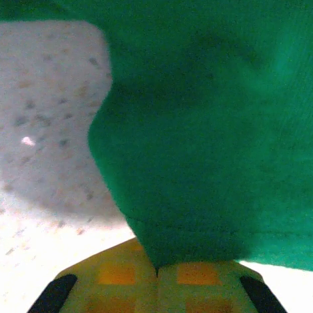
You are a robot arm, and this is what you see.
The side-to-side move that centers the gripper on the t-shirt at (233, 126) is 2.3 cm to the right.
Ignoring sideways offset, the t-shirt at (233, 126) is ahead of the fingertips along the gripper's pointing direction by 0.7 cm.
